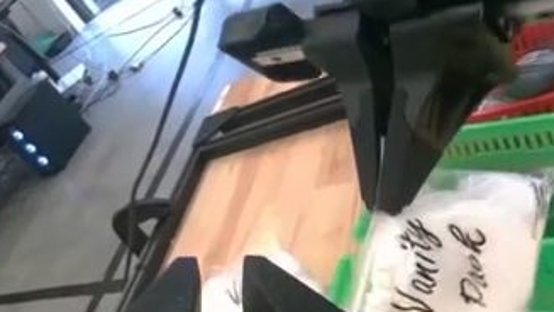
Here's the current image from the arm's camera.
Need depth of point x=12, y=248 from the camera. (in mm)

Estimated at 3100 millimetres.

Report the depth value at point x=148, y=72. (in mm)

Roughly 4163 millimetres from the viewpoint.

From the camera, how far is point x=361, y=21? (in mm)

The depth is 238 millimetres.

What depth would a depth sensor at the camera report for point x=444, y=19? (in mm)

It's roughly 215 millimetres from the lens.

